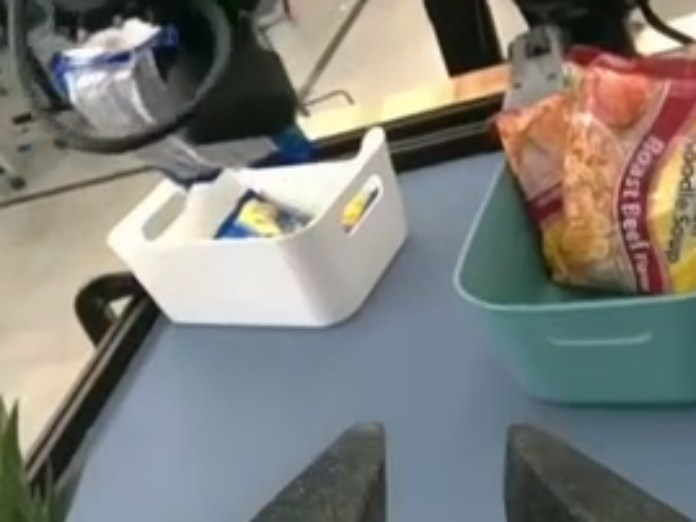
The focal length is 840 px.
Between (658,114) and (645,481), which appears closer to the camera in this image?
(645,481)

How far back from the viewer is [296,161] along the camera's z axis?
2.452 feet

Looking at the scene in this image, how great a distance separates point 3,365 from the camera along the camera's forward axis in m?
2.581

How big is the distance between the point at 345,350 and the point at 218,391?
91 mm

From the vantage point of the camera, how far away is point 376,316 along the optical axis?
22.24 inches

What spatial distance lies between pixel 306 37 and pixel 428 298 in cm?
360.3

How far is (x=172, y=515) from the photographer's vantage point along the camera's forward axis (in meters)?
0.477

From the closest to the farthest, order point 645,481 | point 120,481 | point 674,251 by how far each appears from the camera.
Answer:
point 645,481 < point 674,251 < point 120,481

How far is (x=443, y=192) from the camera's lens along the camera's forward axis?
67.3 cm

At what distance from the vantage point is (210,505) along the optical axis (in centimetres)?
47.3

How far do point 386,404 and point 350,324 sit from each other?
9.5 centimetres

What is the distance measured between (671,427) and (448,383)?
0.430ft

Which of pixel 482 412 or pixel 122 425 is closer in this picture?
pixel 482 412

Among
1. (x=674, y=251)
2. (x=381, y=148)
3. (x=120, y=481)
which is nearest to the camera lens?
(x=674, y=251)

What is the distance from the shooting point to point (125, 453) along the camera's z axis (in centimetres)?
54.5

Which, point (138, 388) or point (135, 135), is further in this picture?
point (138, 388)

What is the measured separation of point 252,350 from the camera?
58.7 centimetres

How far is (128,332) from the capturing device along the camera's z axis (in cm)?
64.9

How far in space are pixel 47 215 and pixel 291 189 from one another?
10.221ft

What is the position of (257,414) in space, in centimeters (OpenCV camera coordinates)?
(-5.7, 9.8, 52.7)

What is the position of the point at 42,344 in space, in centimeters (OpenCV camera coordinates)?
(-94.1, 26.2, 259.4)

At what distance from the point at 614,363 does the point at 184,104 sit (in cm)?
23.8

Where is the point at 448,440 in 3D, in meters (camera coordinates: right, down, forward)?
(0.054, 0.097, 0.444)
